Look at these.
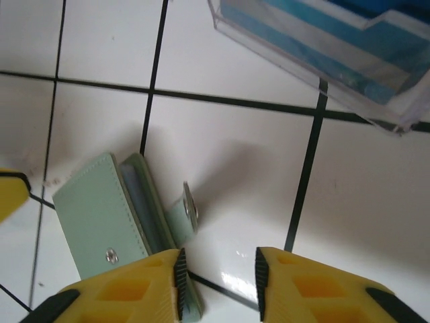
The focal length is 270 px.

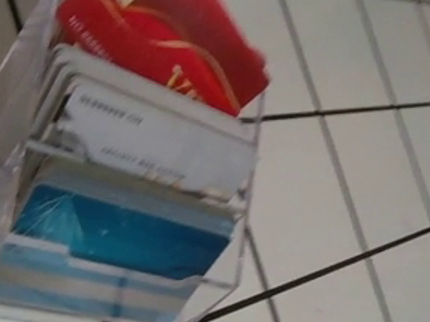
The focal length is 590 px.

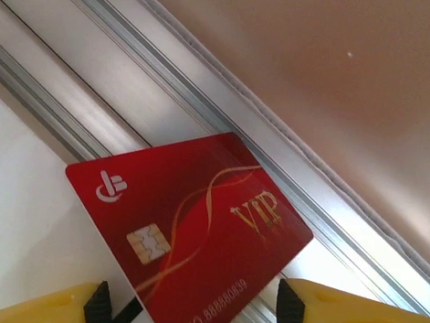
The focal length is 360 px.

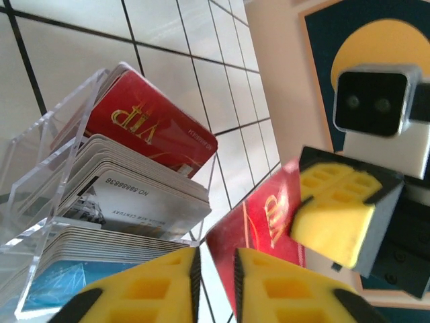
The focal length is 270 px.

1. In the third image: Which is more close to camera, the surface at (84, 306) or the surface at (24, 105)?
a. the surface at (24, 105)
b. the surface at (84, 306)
b. the surface at (84, 306)
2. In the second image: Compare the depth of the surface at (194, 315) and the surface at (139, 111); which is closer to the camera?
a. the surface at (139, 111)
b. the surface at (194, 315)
a. the surface at (139, 111)
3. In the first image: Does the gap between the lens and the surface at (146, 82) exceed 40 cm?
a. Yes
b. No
b. No
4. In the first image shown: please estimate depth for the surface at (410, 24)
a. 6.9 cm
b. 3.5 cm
a. 6.9 cm
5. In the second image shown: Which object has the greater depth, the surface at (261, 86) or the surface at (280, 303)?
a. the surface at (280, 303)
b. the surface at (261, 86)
a. the surface at (280, 303)
